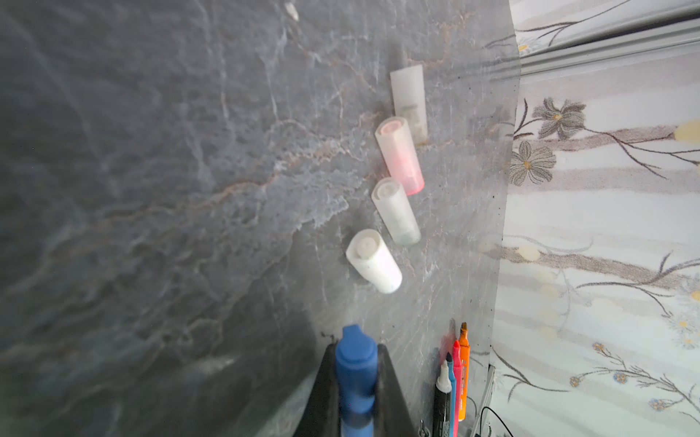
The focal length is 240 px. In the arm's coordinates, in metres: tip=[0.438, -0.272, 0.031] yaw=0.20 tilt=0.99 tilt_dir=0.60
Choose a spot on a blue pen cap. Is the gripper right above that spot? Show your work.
Blue pen cap: pixel (355, 363)
Where the gripper would land: (329, 341)
Offset right in the picture: about -0.019 m (measured in the arm's xy plane; from this camera angle, the point appears right of the landing spot)
Offset up in the picture: about 0.013 m (measured in the arm's xy plane; from this camera angle, the point appears below the landing spot)
Picture right, in the arm's axes = (cos(yaw), sin(yaw)) = (cos(0.20), sin(0.20)) = (0.980, 0.199)
Picture up, in the arm's axes = (-sin(yaw), cos(yaw)) = (-0.199, 0.980)
Move = offset right * picture right + offset up * picture up = -0.019 * (0.980, 0.199) + 0.013 * (-0.199, 0.980) = (-0.021, 0.009) m
Target = tip + move = (0.438, -0.272) + (-0.021, 0.009) = (0.417, -0.263) m
Length of the move = sqrt((-0.021)^2 + 0.009^2) = 0.023 m
Lined up (within 0.02 m)? 0.023 >= 0.02, so no
